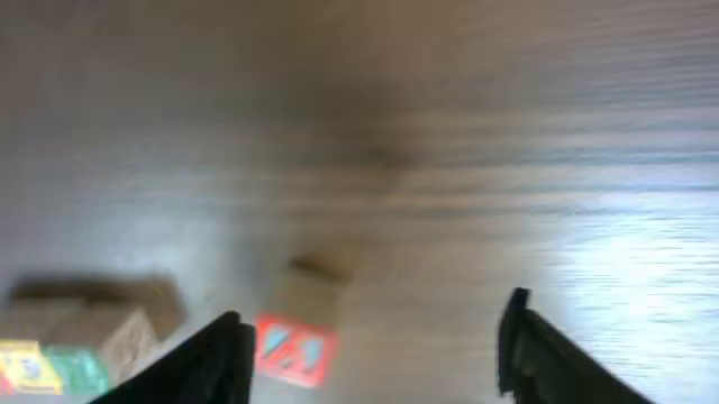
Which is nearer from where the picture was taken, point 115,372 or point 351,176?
point 351,176

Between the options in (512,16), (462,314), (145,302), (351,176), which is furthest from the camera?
(145,302)

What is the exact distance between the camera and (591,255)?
134 mm

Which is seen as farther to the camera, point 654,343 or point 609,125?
point 654,343

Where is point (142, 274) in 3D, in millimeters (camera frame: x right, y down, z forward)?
(-103, 35, 173)

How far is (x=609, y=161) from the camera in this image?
119mm

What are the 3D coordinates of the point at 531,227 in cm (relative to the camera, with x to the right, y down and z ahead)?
(6.4, 1.0, 13.3)

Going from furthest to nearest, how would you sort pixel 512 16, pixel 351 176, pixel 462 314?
pixel 462 314 → pixel 351 176 → pixel 512 16

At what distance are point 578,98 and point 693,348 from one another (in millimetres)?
118

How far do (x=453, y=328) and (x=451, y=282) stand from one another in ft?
0.083

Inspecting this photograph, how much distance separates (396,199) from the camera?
0.136 m

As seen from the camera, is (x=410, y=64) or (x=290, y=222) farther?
(x=290, y=222)

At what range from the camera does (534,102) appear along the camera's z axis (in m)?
0.114

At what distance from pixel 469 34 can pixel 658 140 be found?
0.227 feet

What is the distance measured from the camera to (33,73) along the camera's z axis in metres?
0.136

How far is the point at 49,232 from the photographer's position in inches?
6.71

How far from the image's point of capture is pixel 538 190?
0.126 metres

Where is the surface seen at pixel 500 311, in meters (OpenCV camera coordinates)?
(0.060, 0.046, 0.152)

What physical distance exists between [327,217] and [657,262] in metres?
0.123

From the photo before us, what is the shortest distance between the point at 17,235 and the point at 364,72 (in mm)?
185

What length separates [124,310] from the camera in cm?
18.7

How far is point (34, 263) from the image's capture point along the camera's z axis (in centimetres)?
18.2

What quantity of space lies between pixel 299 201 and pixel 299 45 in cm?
5.7
